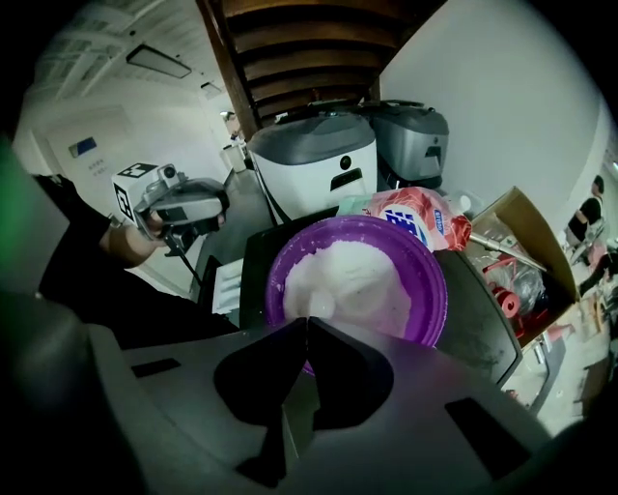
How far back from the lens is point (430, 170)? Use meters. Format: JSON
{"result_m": 0.712}
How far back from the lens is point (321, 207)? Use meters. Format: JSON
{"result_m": 0.582}
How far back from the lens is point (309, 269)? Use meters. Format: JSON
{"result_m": 0.183}
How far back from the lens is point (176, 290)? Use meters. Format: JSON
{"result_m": 1.310}
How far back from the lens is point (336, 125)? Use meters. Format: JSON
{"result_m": 0.399}
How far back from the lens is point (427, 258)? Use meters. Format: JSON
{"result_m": 0.120}
